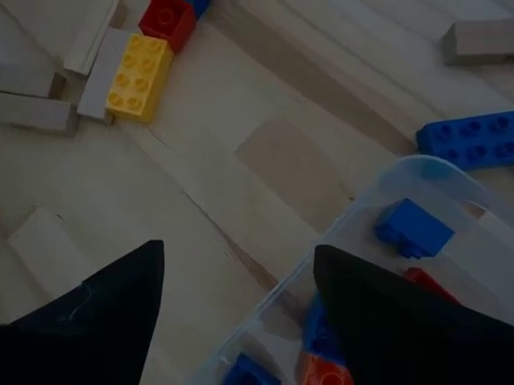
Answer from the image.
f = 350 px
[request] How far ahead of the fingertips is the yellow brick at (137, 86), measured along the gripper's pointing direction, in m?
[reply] 0.180 meters.
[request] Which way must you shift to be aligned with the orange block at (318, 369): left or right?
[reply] Right.
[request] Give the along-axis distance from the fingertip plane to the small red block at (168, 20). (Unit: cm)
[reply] 20.1 centimeters.
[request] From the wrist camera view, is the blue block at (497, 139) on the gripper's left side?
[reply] No.
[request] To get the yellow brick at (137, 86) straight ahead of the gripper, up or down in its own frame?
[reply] Up.
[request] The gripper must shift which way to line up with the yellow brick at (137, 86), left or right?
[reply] Left.
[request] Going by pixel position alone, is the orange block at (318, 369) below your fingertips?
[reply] Yes.
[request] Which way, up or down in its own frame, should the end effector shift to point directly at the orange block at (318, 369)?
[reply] Down.
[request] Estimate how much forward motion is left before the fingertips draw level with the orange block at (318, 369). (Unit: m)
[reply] 0.062 meters.
